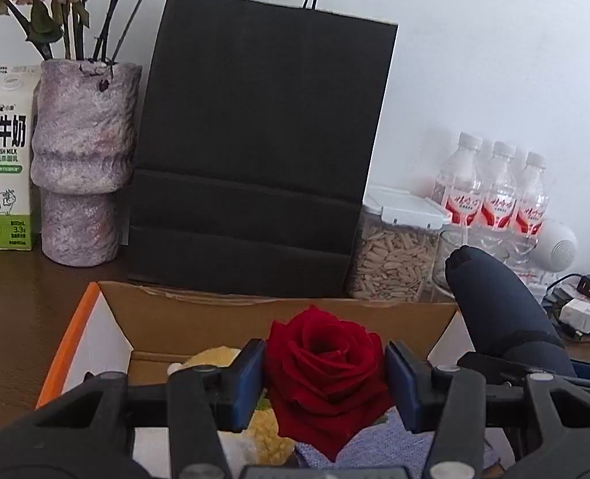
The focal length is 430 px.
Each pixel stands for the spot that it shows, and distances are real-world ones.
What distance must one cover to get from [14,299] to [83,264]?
0.365ft

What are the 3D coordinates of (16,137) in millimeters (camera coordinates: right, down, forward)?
(-342, -124, 433)

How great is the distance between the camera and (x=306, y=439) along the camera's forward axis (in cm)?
13.1

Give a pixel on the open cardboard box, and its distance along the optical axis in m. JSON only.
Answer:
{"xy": [194, 314], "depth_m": 0.333}

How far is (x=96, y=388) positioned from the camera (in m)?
0.087

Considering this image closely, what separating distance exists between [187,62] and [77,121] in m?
0.134

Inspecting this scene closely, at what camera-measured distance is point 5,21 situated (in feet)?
1.506

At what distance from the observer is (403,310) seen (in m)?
0.368

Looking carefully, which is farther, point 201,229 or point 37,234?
point 37,234

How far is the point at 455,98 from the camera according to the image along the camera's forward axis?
1.799 ft

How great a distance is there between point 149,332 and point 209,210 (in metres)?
0.171

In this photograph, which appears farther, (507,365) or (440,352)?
(440,352)

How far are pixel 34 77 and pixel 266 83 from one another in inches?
11.66

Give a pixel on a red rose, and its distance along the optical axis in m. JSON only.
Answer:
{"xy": [326, 371], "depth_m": 0.125}

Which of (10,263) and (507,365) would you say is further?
(10,263)

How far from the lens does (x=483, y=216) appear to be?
55.5 cm

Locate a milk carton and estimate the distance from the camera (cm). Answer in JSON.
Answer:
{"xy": [8, 159], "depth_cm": 43.8}

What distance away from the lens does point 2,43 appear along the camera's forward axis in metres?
0.468

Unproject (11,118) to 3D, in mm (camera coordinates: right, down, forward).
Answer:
(-347, -146, 422)

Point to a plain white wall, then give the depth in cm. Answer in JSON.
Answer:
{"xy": [561, 33], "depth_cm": 51.8}

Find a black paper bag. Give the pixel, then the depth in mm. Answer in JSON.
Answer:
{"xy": [263, 148], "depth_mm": 447}

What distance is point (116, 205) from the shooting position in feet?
1.621
